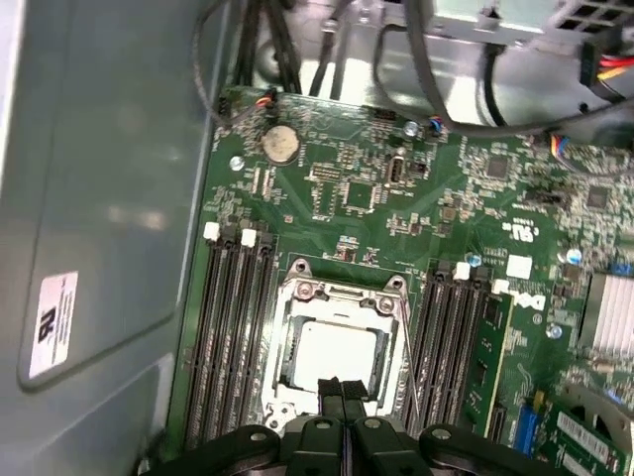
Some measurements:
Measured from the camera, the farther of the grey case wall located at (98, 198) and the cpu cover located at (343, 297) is the cpu cover.
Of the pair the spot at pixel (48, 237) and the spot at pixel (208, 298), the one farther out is the spot at pixel (208, 298).
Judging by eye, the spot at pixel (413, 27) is 6.0 inches from the camera.
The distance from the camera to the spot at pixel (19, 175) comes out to 3.8 inches.
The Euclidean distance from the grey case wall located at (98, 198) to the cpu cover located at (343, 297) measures 5.2 inches.
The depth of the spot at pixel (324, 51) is 9.3 inches.
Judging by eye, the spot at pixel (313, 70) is 9.4 inches from the camera.
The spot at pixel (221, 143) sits 8.9 inches from the camera.
